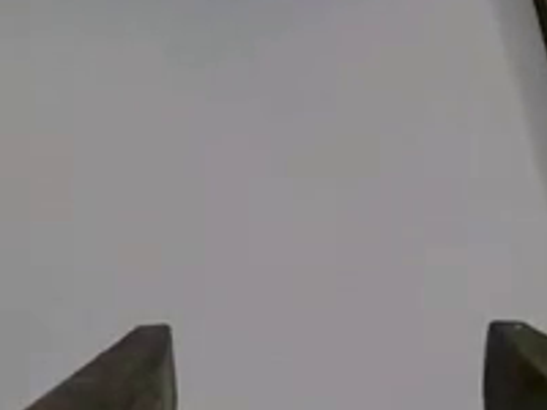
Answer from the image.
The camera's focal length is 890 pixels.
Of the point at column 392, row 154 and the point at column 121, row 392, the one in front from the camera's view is the point at column 121, row 392.
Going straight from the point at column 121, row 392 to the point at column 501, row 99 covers 406 millimeters.
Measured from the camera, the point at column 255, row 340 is 397 millimeters away.
